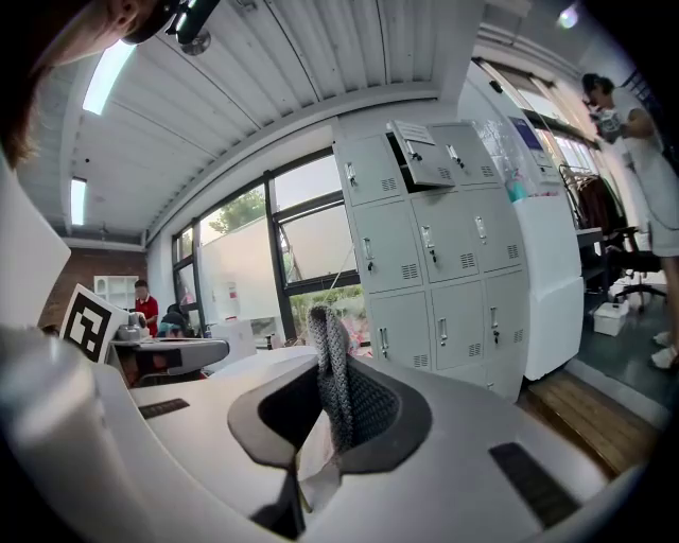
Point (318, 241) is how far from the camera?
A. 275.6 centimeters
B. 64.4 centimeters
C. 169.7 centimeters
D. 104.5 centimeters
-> C
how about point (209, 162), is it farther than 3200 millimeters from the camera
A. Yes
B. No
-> B
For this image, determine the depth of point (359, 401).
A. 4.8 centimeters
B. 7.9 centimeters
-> B
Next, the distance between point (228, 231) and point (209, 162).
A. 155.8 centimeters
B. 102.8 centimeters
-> B
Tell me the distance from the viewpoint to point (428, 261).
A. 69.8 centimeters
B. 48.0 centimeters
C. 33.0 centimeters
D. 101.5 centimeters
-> A
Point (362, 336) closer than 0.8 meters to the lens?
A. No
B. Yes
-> A
